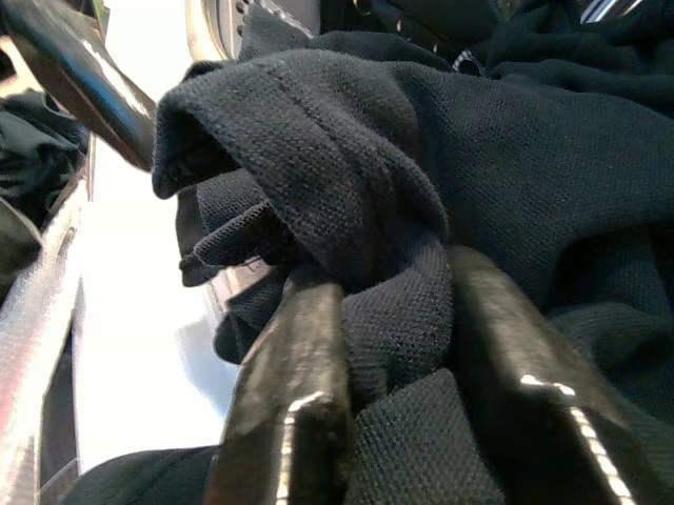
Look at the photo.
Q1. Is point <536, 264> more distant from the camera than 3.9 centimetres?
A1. Yes.

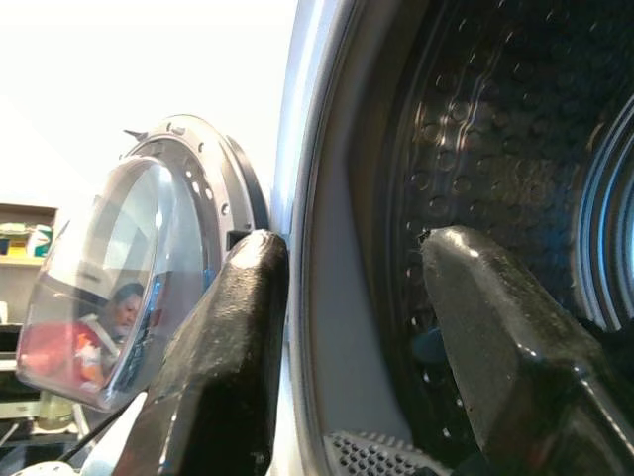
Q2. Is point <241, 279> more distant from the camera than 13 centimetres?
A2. No.

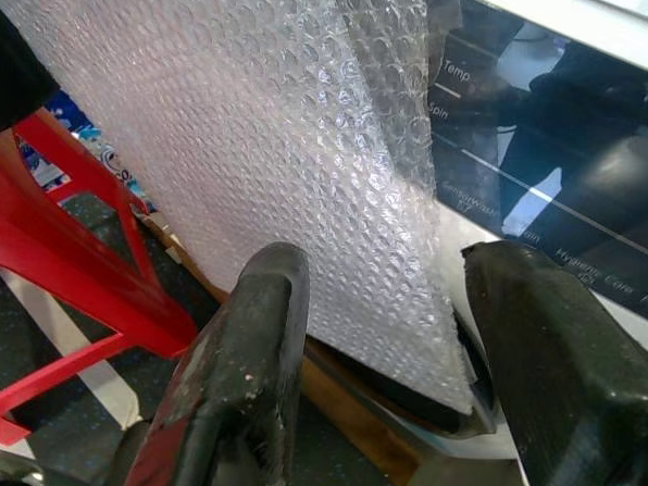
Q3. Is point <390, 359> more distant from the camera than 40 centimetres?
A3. No.

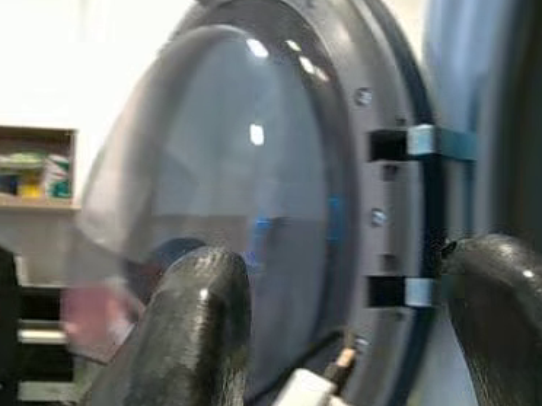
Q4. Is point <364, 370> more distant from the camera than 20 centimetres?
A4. Yes.

